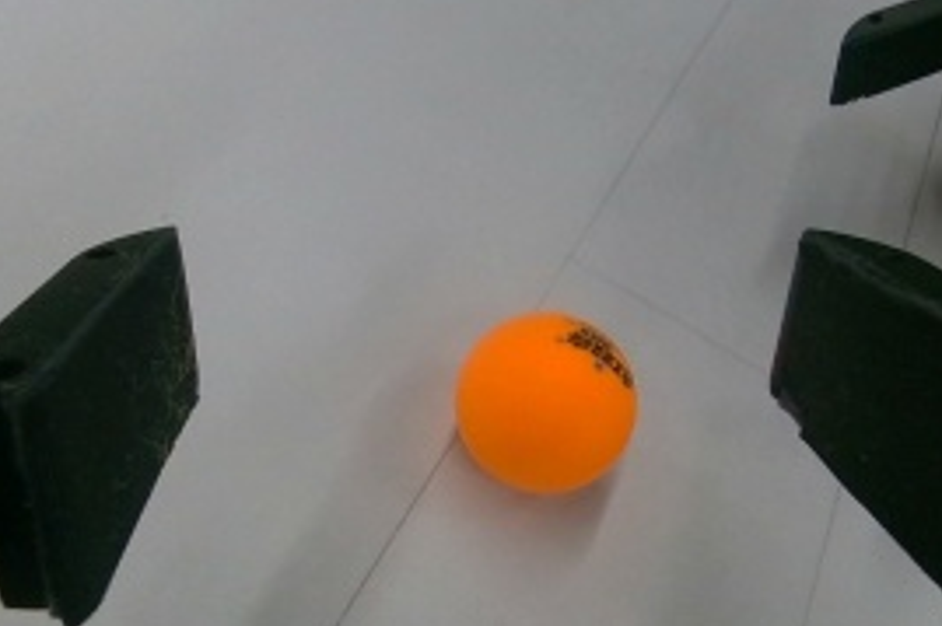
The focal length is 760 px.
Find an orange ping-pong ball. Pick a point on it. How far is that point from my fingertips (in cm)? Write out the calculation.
Where the fingertips would meet: at (470, 306), depth ~ 10.8 cm
Orange ping-pong ball: at (548, 403), depth ~ 15.2 cm
Forward = object depth - fingertip depth = 15.2 - 10.8 = 4.4 cm
Right of the fingertips ~ 1.8 cm
Down from the fingertips ~ 1.8 cm
Straight-line distance = sqrt(forward**2 + right**2 + down**2) = sqrt(4.4**2 + 1.8**2 + 1.8**2) = 5.1 cm
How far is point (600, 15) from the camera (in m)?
0.29
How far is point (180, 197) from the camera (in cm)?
20.7
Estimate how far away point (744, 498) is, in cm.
19.2
